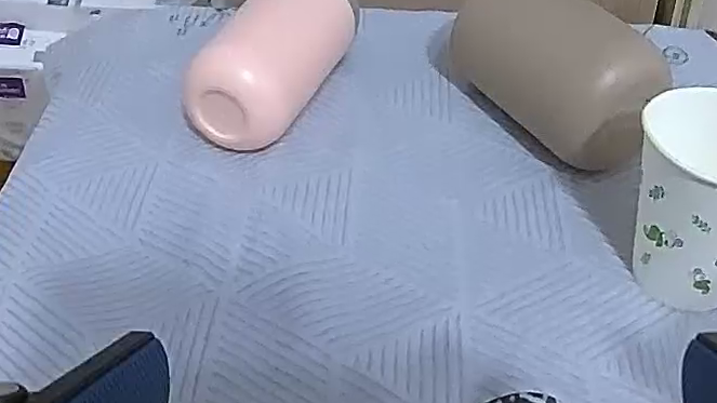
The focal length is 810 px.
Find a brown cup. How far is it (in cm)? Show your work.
Position in the image: (559, 64)
Opposite edges: (519, 128), (600, 5)
Apparent size = √((600 − 519)² + (128 − 5)²) = 147 px
True size ≈ 7.5 cm
Depth = focal length × true size ÷ apparent size = 810 × 7.5 ÷ 147 = 41.3 cm
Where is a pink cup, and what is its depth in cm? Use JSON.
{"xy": [269, 71], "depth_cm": 38.7}
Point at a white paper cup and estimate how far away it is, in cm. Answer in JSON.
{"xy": [716, 199], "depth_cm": 29.4}
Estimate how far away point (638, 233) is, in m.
0.344
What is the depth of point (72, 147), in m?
0.406
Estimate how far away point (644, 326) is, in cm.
33.2
